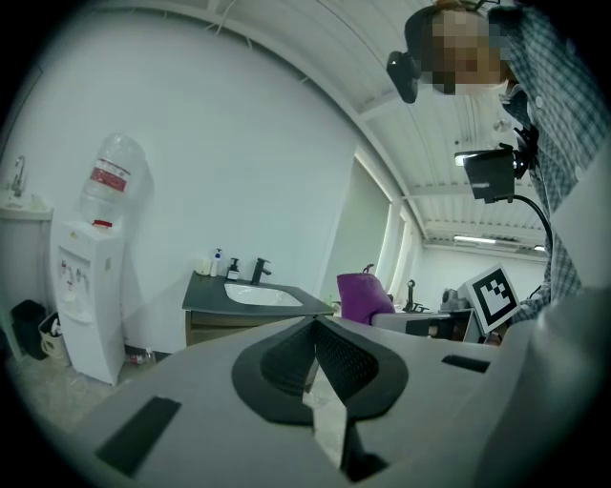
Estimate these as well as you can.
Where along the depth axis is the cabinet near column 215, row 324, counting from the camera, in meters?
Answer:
0.45
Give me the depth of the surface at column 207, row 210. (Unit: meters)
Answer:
0.80
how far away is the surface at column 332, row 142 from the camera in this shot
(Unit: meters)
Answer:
1.41
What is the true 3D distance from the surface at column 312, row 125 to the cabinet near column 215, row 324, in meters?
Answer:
1.75
